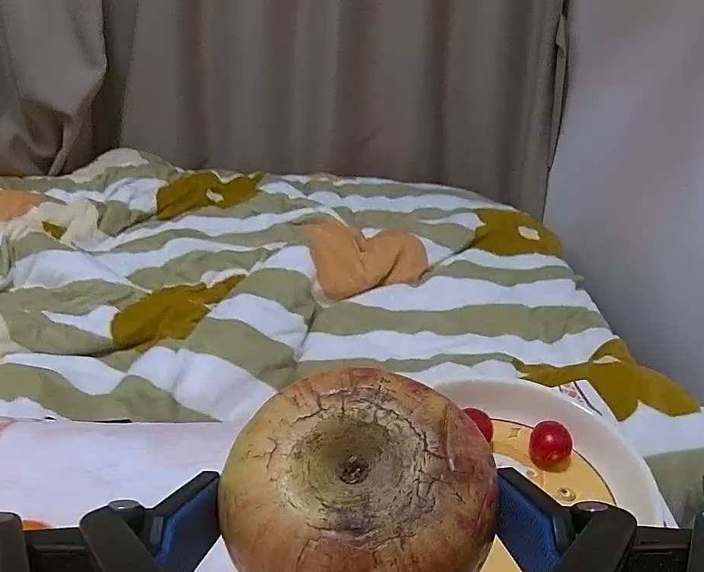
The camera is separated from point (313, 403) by 13.2 cm.
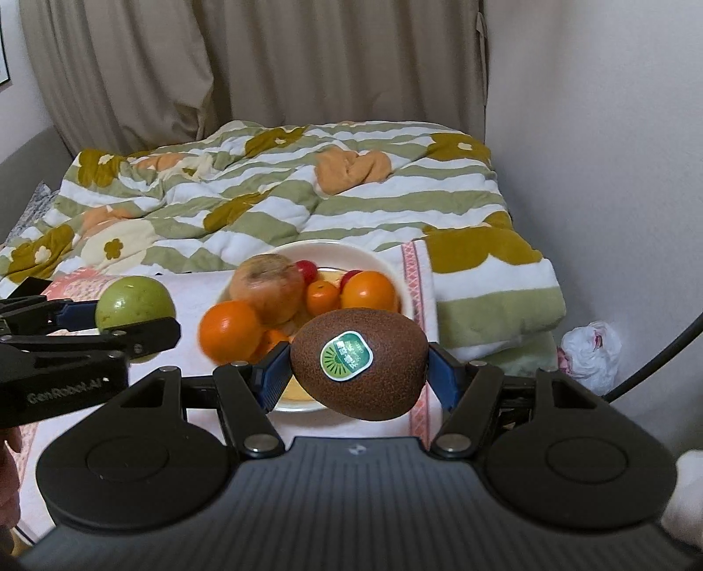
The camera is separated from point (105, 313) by 14.8 cm.
